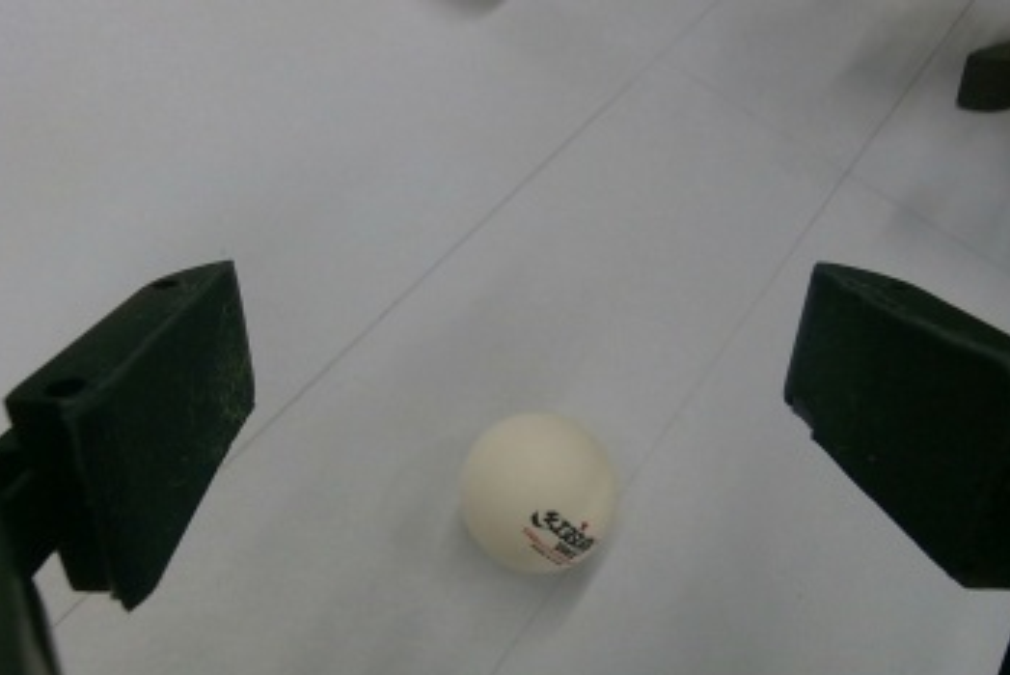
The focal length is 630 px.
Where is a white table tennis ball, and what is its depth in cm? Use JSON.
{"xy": [536, 470], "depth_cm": 14.7}
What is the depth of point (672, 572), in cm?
17.7
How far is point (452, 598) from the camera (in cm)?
16.8
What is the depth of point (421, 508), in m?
0.178
